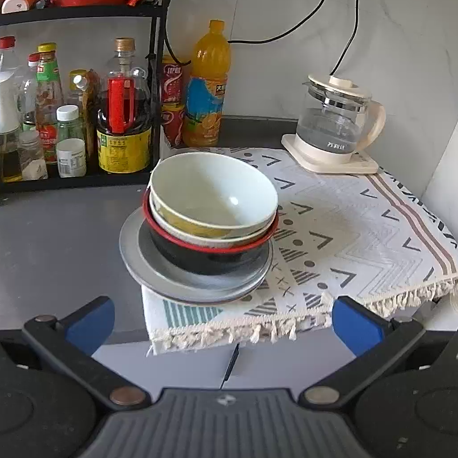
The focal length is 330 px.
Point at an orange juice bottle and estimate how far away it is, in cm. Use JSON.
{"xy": [212, 52], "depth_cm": 58.2}
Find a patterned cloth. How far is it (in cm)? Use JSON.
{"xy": [360, 237], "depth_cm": 55.4}
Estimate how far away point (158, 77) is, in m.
0.491
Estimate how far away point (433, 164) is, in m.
1.129
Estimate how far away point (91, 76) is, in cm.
51.6
